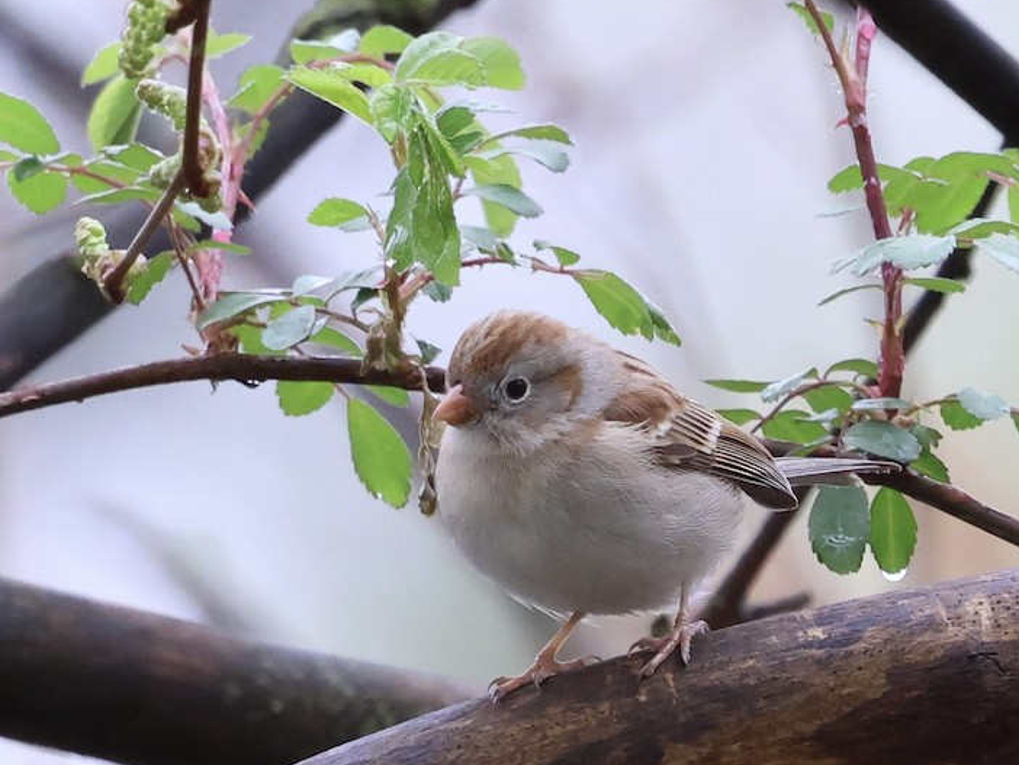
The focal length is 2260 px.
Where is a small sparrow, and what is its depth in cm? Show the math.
Position in the image: (595, 481)
Edges: (443, 399), (725, 550)
Size in pixels = √((725 - 443)² + (550 - 399)²) = 320 px
Physical size ≈ 6.6 cm
Distance from the camera = focal length · physical size / size in pixels = 2260 · 6.6 / 320 = 46.6 cm
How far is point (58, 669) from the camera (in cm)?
50.8
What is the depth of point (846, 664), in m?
0.419
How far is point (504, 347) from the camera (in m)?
0.485
